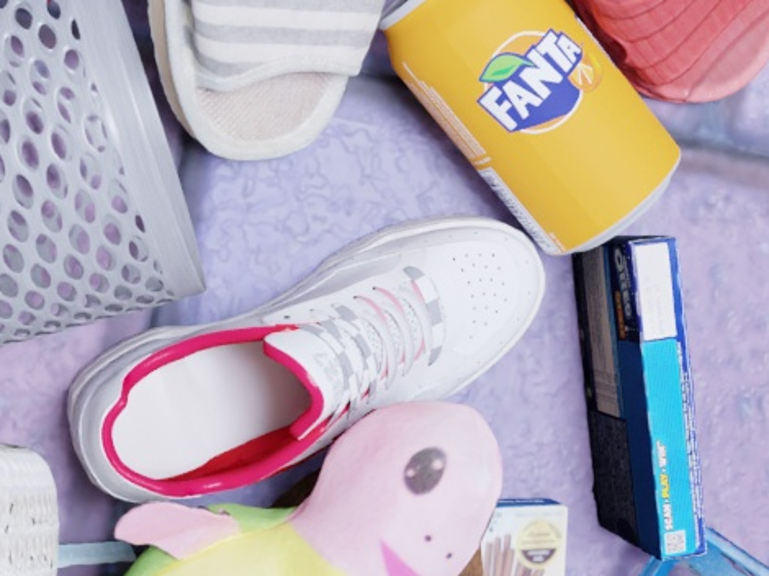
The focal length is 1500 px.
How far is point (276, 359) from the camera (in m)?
0.627
